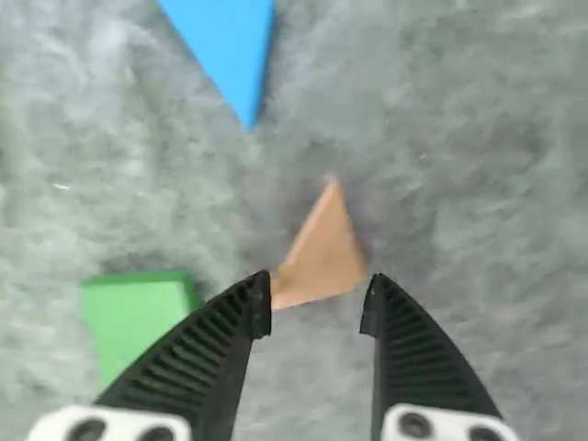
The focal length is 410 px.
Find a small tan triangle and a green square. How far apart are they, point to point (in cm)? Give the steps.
Small tan triangle: pixel (322, 253), depth ~ 12.2 cm
Green square: pixel (133, 313), depth ~ 12.6 cm
Offset in the image plane ~ 6.0 cm
Depth offset = 12.6 - 12.2 = 0.4 cm
Straight-line distance = sqrt(offset in the image plane**2 + depth offset**2) = sqrt(6.0**2 + 0.4**2) = 6.0 cm
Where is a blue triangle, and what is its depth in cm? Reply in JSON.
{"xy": [231, 47], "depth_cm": 10.8}
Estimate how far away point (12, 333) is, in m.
0.14
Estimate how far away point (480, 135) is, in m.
0.12
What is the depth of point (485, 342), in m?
0.13
